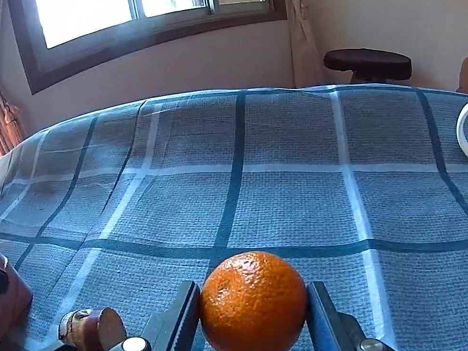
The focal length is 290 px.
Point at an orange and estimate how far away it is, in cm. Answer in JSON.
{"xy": [253, 302], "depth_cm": 10.1}
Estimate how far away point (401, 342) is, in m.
0.129
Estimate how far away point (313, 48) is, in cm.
199.3
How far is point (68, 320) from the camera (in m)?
0.135
